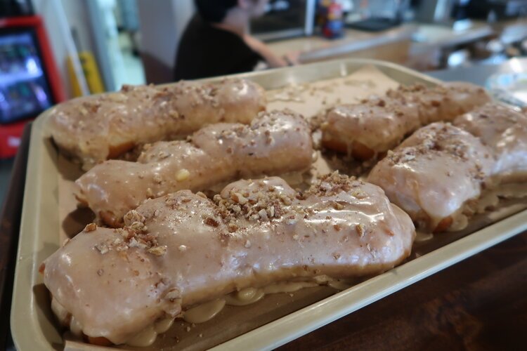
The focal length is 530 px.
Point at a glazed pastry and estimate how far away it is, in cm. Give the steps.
Location: (220, 249)
Edge pixels: (46, 286), (403, 213)
Apparent span = sqrt((403 - 46)^2 + (286 - 213)^2) = 364 px
Actual span: about 16.5 cm
Distance from the camera = focal length * actual span / apparent span = 530 * 16.5 / 364 = 24.0 cm
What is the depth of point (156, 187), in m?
0.265
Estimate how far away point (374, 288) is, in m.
0.233
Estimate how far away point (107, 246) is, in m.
0.230
